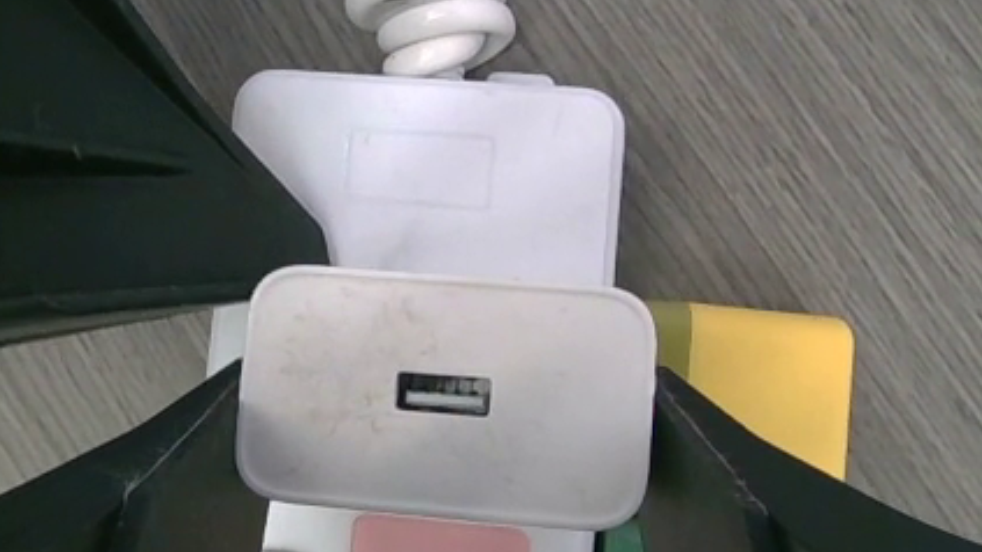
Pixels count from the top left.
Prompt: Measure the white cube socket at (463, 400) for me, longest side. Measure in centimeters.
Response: ~5.2 cm

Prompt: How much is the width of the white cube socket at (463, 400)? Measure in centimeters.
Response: ~3.0 cm

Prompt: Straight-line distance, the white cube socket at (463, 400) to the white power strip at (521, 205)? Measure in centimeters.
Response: ~6.7 cm

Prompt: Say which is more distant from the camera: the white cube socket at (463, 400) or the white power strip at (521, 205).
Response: the white power strip

